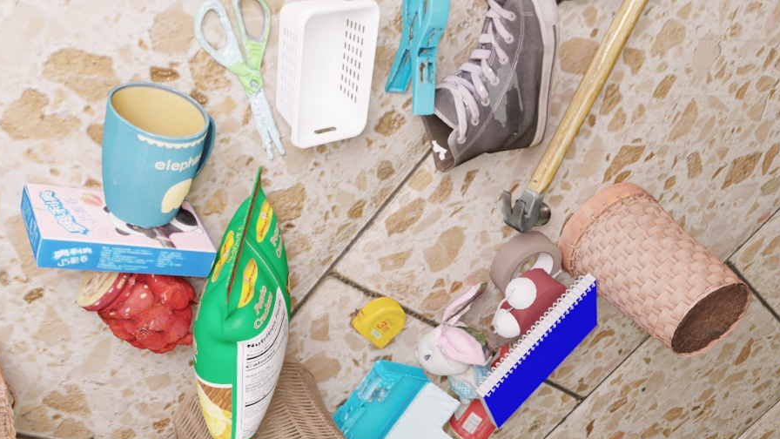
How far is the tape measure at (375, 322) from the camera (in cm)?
99.9
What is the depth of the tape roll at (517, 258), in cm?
106.3
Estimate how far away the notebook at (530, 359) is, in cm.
107.3
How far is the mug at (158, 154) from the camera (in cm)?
70.2
